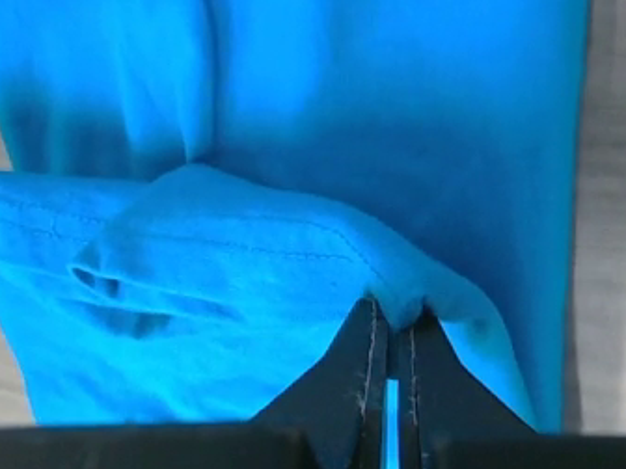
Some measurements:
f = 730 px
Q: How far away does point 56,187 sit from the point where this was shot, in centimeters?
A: 22.3 cm
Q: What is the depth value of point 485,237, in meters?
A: 0.172 m
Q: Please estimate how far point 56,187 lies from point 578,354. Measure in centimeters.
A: 15.4 cm
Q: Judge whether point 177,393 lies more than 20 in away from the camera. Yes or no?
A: no
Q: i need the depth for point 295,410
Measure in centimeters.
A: 8.8 cm
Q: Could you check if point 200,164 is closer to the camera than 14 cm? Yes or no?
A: no
